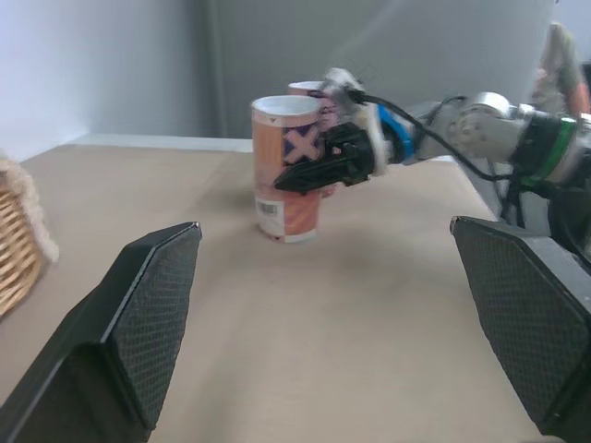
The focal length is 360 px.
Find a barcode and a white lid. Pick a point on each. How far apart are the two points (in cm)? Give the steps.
Barcode: at (270, 209), depth ≈ 38.1 cm
White lid: at (278, 105), depth ≈ 35.7 cm
Offset across the image ≈ 10.3 cm
Depth offset = 38.1 - 35.7 = 2.4 cm
Total distance = √(offset across the image² + depth offset²) = √(10.3² + 2.4²) = 10.6 cm
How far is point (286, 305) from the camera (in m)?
0.31
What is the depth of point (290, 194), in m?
0.37
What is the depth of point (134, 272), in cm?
6.7
